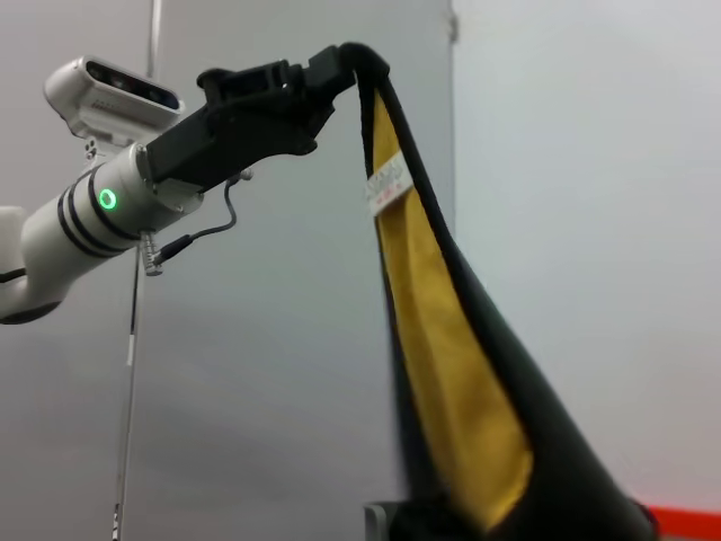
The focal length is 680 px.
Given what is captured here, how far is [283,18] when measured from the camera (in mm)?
856

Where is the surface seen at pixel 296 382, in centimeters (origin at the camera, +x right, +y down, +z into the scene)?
(-8.1, 12.6, 77.8)

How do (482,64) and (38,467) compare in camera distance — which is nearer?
(38,467)

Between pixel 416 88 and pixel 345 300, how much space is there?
31.1 centimetres

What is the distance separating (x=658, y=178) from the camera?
70.7cm

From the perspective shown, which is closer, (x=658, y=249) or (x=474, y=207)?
(x=658, y=249)

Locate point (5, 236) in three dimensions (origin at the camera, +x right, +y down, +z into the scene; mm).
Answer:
(-236, -23, 447)

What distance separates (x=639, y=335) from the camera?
697 mm

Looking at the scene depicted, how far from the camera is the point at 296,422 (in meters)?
0.769

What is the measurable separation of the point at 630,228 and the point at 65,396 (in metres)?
0.594

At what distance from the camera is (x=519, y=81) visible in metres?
0.871

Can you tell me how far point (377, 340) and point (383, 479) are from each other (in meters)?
0.163

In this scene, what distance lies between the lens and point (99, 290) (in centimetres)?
71.1

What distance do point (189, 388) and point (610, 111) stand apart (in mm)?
552

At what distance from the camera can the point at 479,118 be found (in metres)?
0.920

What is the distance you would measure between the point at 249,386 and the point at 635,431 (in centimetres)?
40.4

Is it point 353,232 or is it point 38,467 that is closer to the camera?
point 38,467

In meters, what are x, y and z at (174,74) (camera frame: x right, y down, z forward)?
(-0.223, -0.227, 0.789)

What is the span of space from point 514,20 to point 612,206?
318mm

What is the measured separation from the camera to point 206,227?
0.770 meters

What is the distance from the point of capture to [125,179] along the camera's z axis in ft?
1.306
